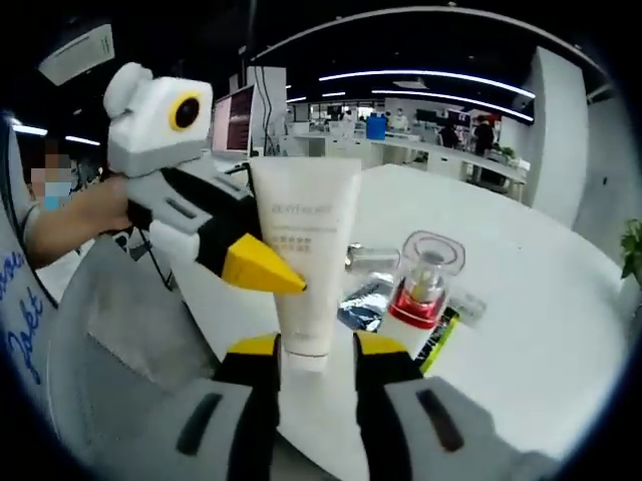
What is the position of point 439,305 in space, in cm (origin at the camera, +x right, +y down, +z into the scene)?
(7.7, 4.2, 11.4)

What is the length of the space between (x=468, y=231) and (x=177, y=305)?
0.650 metres

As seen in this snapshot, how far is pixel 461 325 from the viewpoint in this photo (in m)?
0.226

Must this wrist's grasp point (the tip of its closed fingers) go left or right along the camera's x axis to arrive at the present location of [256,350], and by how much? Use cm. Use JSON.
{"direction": "left", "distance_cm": 4.0}

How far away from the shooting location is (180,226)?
93mm

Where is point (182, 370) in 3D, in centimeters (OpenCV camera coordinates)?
(-16.9, 16.2, 18.1)

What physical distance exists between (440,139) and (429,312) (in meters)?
4.293

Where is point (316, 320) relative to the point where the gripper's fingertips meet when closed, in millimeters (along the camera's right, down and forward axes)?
(-13, 0, 8)

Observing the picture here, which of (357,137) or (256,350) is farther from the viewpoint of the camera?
(357,137)

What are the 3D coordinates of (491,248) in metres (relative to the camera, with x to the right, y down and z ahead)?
(0.405, 0.021, 0.374)

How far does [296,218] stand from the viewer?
0.109m

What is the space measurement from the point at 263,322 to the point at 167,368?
0.155 m

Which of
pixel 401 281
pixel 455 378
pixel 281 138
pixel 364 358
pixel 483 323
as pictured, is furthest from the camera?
pixel 281 138

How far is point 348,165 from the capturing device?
4.04 inches

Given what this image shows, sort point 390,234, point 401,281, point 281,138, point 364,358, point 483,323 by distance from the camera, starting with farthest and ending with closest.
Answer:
point 281,138, point 390,234, point 483,323, point 401,281, point 364,358

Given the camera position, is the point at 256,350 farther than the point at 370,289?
No

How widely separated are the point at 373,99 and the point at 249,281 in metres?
6.382

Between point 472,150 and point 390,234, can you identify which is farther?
point 472,150

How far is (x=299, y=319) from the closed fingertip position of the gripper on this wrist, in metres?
0.026

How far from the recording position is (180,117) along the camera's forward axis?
95 mm

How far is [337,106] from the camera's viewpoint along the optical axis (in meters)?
4.867

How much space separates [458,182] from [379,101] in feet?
18.005

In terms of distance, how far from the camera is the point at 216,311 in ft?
0.892

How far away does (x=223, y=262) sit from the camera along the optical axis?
0.101 metres

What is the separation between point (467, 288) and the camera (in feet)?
0.933

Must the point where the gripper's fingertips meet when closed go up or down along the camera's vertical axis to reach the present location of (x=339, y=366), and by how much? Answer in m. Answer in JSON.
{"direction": "down", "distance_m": 0.086}

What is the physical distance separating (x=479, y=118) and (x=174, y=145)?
5085 mm
